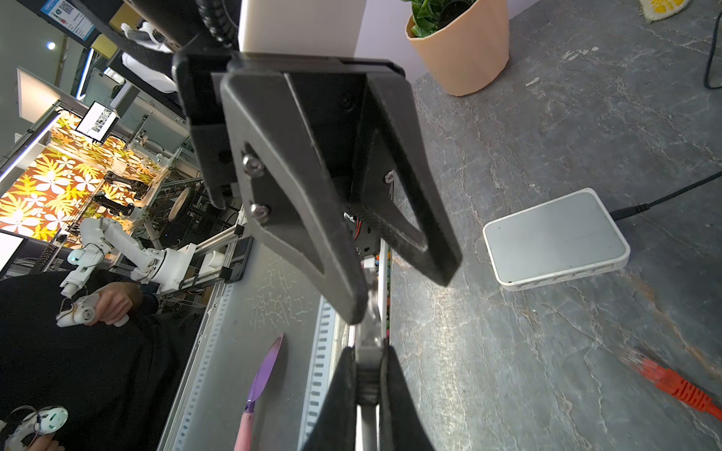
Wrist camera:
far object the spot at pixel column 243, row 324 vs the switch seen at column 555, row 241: spot at pixel column 243, row 324
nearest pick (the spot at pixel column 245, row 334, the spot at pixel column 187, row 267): spot at pixel column 245, row 334
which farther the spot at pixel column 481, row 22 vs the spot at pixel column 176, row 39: spot at pixel column 481, row 22
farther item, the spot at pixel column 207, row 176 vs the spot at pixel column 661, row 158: spot at pixel column 661, row 158
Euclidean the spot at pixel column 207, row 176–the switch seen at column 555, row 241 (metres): 0.285
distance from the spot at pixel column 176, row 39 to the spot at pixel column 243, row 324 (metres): 0.539
